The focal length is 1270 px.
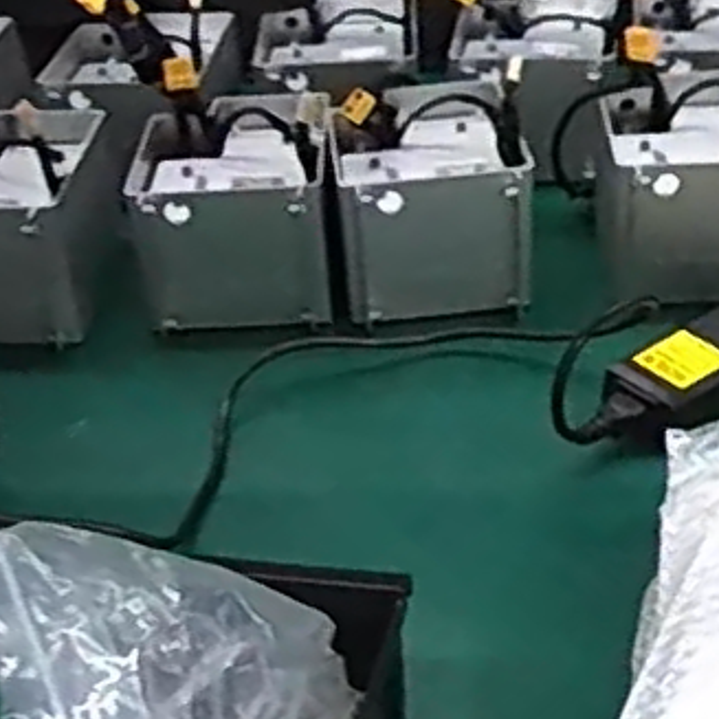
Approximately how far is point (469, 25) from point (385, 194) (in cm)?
28.4

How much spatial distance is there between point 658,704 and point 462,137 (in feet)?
1.69

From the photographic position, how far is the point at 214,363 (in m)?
0.82

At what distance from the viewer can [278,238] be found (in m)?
0.83

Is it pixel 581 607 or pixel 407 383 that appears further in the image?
pixel 407 383

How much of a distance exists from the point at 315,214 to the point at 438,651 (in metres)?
0.31

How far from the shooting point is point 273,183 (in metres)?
0.82

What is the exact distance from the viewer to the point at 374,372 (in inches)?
31.61

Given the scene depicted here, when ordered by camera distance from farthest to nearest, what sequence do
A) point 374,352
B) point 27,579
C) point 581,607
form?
point 374,352
point 581,607
point 27,579

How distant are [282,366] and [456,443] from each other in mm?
141

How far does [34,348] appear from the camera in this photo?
2.794ft

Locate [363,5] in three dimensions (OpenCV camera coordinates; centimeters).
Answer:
(0.4, -29.4, 106.6)

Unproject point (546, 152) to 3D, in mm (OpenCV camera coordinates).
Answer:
(137, -152, 935)

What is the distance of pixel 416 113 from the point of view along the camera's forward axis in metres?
0.89

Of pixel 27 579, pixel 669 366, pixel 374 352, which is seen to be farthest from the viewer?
pixel 374 352

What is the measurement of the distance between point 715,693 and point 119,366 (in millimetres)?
491

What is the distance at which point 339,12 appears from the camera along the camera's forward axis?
1.06 m

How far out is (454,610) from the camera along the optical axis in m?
0.65

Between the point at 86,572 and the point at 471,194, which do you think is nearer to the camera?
the point at 86,572

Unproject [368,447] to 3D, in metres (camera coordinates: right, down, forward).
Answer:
(0.005, 0.052, 0.749)

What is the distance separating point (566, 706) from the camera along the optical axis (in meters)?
0.59

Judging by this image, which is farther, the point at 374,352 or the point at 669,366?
the point at 374,352

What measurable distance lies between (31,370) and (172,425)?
134 mm
